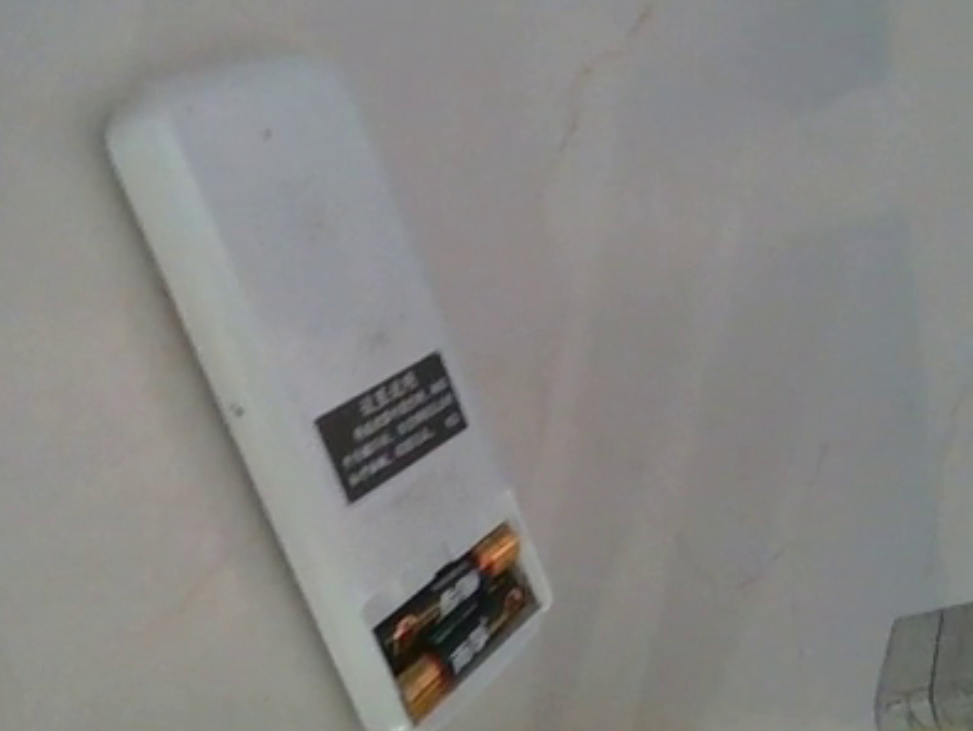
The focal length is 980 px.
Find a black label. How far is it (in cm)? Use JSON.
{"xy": [407, 415], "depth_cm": 18.9}
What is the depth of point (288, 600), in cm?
18.8
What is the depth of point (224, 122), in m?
0.17
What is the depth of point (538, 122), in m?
0.26
